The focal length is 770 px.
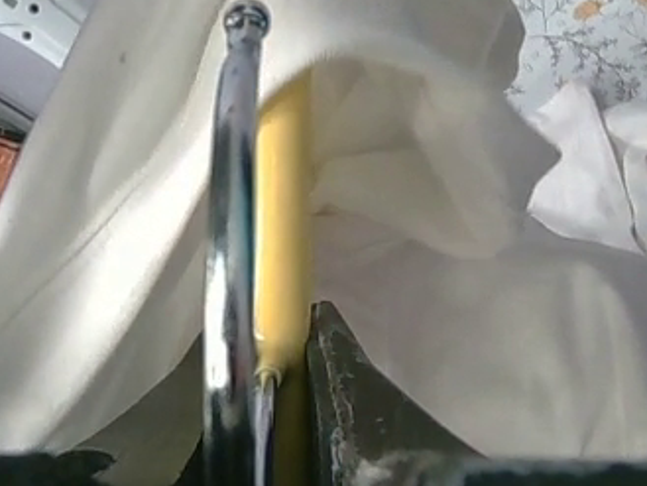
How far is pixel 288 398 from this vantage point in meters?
0.106

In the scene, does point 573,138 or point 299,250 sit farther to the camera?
point 573,138

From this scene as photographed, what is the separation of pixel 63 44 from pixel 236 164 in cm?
42.2

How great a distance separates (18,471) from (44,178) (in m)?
0.116

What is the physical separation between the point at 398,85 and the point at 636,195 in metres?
0.364

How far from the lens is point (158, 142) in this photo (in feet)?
0.478

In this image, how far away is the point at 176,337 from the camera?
5.41 inches

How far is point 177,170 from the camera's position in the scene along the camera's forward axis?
0.137 metres

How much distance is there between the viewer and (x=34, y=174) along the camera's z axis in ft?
0.460

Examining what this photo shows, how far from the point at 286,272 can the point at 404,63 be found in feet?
0.171

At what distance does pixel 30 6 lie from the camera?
45.9cm

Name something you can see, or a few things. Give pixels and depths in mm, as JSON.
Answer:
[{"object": "t-shirt", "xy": [295, 10], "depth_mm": 136}, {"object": "metal hook", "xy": [233, 187], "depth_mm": 96}, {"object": "yellow bar", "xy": [282, 187], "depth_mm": 126}]

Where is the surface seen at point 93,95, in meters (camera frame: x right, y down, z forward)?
(-0.044, -0.028, 0.145)

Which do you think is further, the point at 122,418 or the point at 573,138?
the point at 573,138

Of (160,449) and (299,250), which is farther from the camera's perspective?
(299,250)

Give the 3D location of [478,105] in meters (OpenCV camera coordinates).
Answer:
(0.032, -0.028, 0.159)

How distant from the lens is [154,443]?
80 mm

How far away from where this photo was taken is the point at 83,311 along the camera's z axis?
0.448ft
